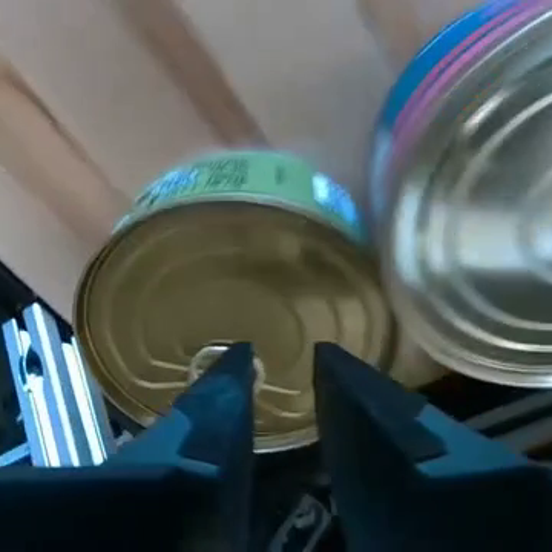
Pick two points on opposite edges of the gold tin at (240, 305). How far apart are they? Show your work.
True span: about 8.0 cm
Edges: (92, 370), (369, 250)
Span in the image = sqrt((369 - 92)^2 + (370 - 250)^2) = 302 px
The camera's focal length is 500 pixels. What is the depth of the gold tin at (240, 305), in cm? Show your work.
Distance = focal length * true span / span in the image = 500 * 8.0 / 302 = 13.2 cm
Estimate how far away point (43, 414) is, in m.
0.156
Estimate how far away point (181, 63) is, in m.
0.125
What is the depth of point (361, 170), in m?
0.139
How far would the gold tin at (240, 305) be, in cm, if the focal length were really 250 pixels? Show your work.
Distance = focal length * true span / span in the image = 250 * 8.0 / 302 = 6.6 cm
